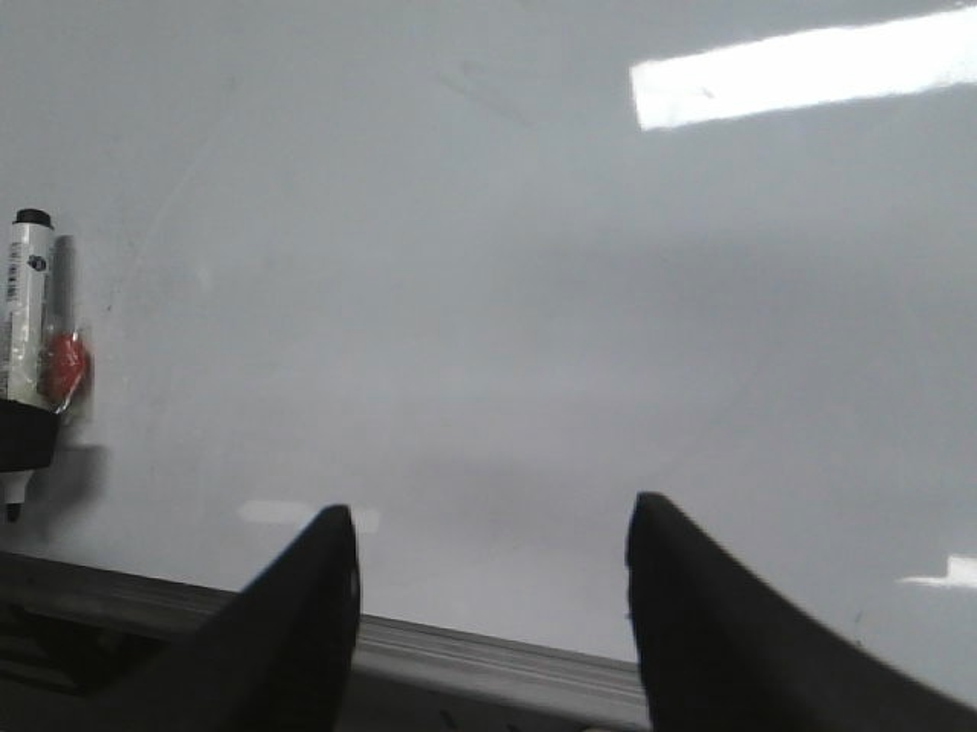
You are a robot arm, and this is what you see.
Question: How big is the sideways gap from the hand to the white marker, and which way?
Answer: left by 194 millimeters

Question: How far is the whiteboard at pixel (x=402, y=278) from the end of the gripper fingers?
Answer: approx. 158 millimeters

Question: Along the approach vector, what's the offset from the TCP to the white marker?
Answer: approx. 215 millimeters

